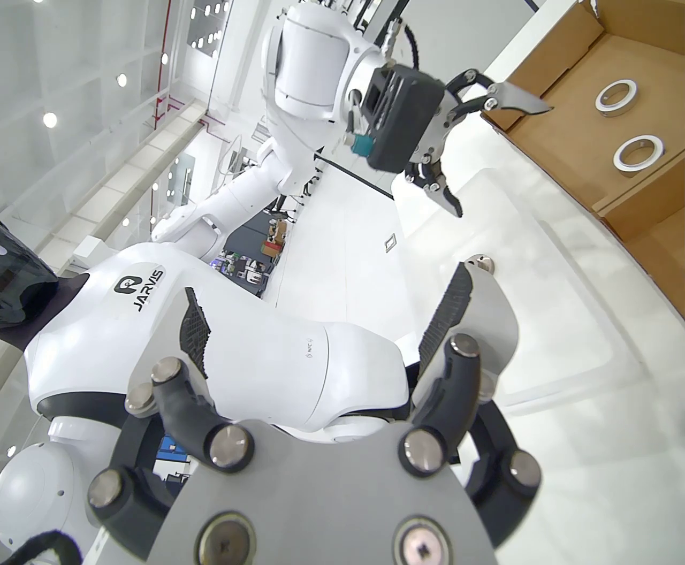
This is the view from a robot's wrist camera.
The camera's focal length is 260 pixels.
which is deeper pixel x=131, y=225 or pixel x=403, y=142
Pixel x=131, y=225

Need depth of pixel x=360, y=285 from the camera.
2.39 metres

What's the length of the vector from pixel x=360, y=285 to pixel x=131, y=225?
5.14 metres

Taking 0.56 metres as the threshold, is pixel x=404, y=352 beyond it from the camera? (Y/N)
Y

Answer this for the image: pixel x=307, y=16 closer to the camera than pixel x=151, y=23? (Y/N)
Y

Give me the depth of pixel x=257, y=275.
4.90 metres

